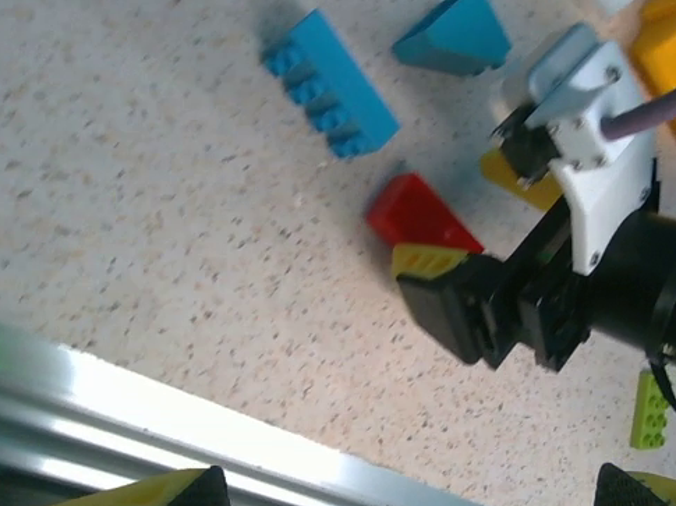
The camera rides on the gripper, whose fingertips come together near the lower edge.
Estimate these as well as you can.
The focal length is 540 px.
- How far sideways must you move the gripper to be aligned with the lime green lego at pixel (650, 410) in centimeters? Use a full sentence.
- The side-to-side move that centers the gripper on the lime green lego at pixel (650, 410) is 19.6 cm to the right.
- Forward distance along the tool axis, fingertips to the lime green lego at pixel (650, 410) in centimeters? Use a full sentence.
- Ignoring sideways offset, the lime green lego at pixel (650, 410) is ahead of the fingertips along the tool axis by 29.2 cm.
